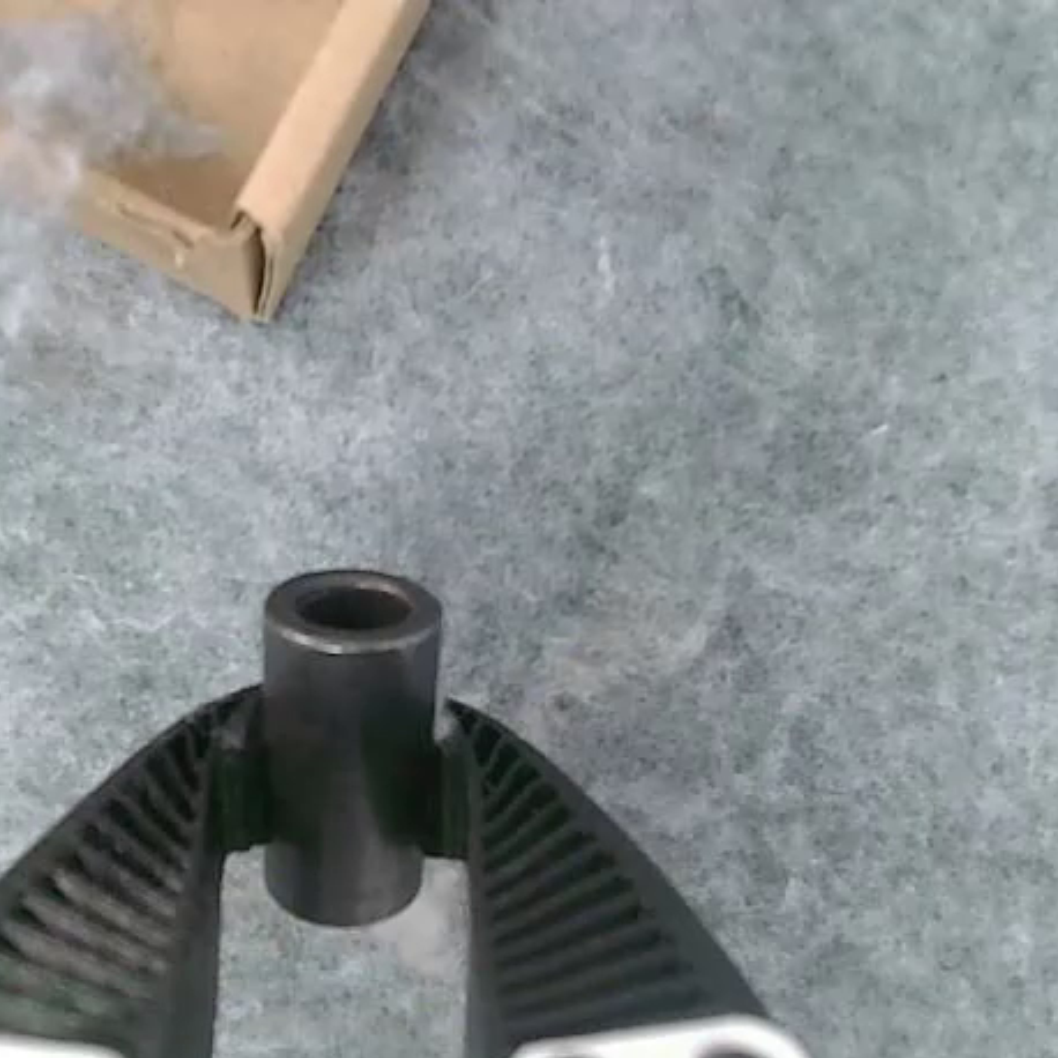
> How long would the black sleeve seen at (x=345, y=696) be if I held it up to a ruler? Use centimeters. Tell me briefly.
Somewhere around 4.1 centimetres.
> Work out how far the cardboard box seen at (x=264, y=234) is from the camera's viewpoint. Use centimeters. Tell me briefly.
11.3 centimetres from the camera.
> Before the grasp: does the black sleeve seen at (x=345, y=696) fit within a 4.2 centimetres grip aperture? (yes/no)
yes
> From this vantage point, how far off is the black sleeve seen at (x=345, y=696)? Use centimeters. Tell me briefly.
11.0 centimetres or so.
